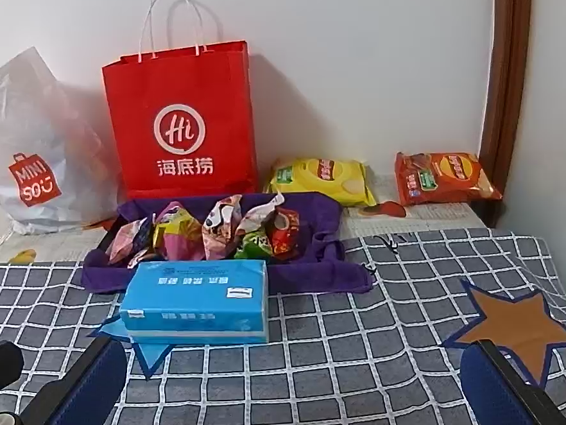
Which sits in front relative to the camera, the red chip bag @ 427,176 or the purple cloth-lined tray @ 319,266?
The purple cloth-lined tray
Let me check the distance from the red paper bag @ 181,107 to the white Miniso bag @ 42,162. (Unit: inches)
10.1 in
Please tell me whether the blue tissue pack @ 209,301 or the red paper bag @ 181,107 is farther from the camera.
The red paper bag
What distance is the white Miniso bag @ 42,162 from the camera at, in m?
0.553 m
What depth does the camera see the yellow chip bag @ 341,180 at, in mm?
680 mm
